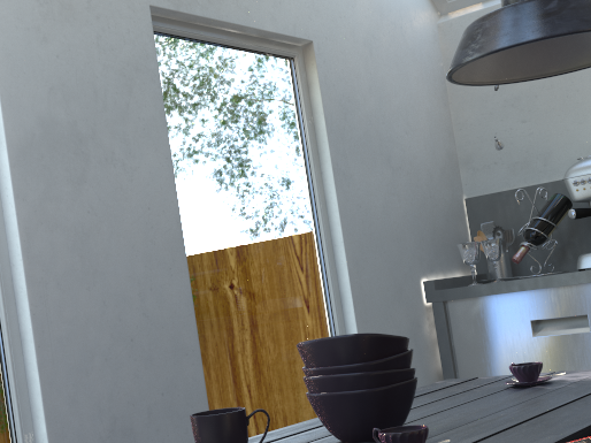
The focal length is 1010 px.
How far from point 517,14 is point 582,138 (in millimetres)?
2803

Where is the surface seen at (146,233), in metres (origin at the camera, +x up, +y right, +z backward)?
(-0.04, -0.47, -3.16)

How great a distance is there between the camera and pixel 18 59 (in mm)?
2853

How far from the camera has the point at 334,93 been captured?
13.9ft

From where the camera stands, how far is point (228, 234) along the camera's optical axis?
363 cm

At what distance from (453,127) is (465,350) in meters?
1.20

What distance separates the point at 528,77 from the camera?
2.46 metres

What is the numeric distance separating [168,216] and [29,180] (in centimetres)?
58

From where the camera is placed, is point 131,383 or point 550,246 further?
point 550,246

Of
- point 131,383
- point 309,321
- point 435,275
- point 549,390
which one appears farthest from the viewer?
point 435,275

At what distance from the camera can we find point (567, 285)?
167 inches

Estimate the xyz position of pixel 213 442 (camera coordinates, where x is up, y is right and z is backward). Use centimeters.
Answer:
(-38, -15, -172)

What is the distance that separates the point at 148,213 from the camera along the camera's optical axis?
3.19 meters

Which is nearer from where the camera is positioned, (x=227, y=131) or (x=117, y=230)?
(x=117, y=230)

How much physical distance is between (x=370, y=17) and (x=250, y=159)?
3.82 ft

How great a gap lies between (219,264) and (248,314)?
23cm

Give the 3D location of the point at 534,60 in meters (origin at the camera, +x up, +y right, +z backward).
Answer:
(0.37, 0.55, -2.44)

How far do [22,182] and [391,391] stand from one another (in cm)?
135

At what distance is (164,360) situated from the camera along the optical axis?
10.3 ft

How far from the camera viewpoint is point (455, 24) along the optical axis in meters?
5.11

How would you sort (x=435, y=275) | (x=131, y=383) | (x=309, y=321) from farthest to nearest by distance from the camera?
(x=435, y=275) → (x=309, y=321) → (x=131, y=383)

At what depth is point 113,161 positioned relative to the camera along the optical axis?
122 inches

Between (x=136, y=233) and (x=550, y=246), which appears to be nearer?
(x=136, y=233)
